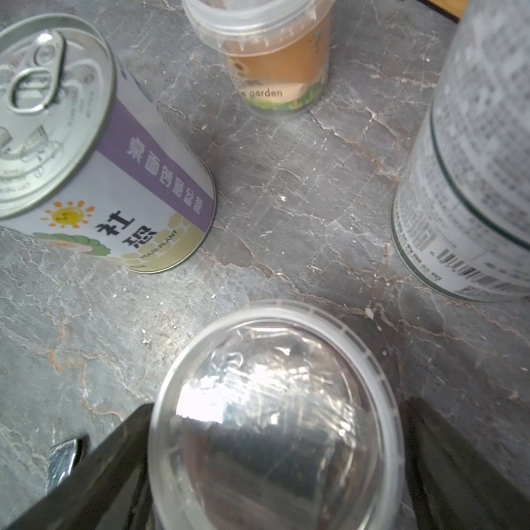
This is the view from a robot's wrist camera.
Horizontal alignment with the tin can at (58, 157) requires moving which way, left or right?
left

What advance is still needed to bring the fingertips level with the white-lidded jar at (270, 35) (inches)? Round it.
3 in

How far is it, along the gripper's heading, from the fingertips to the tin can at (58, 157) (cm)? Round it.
3 cm

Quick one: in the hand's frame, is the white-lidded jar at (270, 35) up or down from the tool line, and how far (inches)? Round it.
up by 4 in

